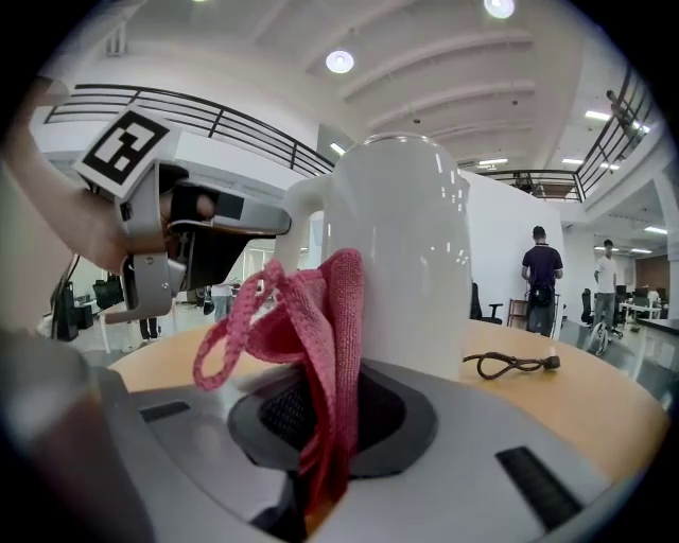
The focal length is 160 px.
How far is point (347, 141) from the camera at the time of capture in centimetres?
399.0

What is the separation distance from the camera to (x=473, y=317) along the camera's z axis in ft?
5.615

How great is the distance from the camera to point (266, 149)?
2.219 meters

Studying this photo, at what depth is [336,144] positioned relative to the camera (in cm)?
425.5

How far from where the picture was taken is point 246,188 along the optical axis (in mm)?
2440

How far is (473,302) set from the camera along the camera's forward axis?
1834 millimetres

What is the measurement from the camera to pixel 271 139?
2228 millimetres

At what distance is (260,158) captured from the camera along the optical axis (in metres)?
2.032

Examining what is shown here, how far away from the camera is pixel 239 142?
1.873 m
